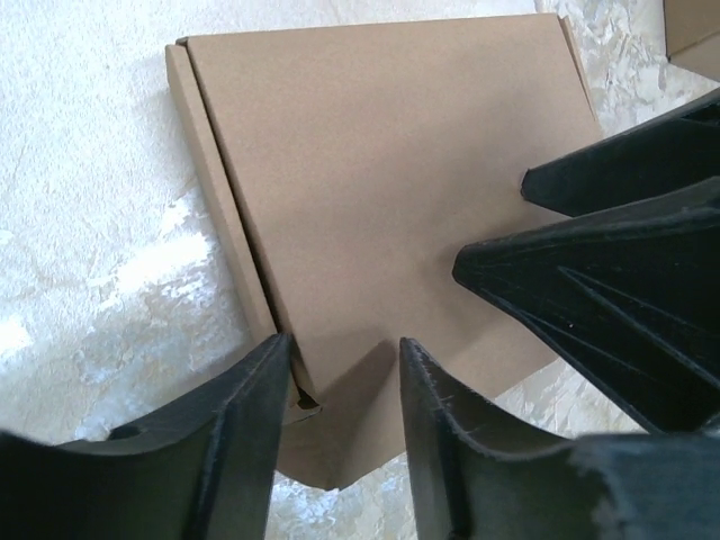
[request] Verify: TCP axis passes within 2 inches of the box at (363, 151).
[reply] yes
